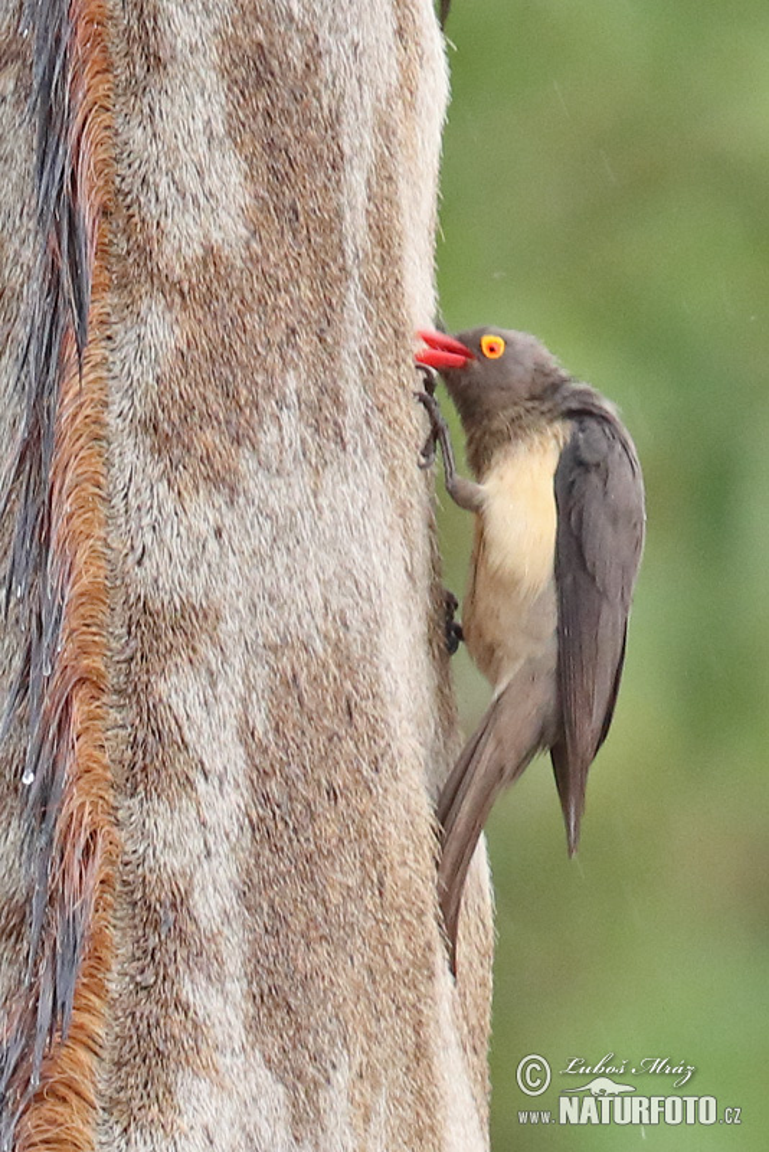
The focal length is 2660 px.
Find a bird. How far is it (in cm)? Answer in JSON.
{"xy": [533, 573], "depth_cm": 74.0}
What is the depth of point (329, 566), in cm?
62.5
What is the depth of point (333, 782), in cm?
61.6
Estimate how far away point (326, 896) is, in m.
0.610
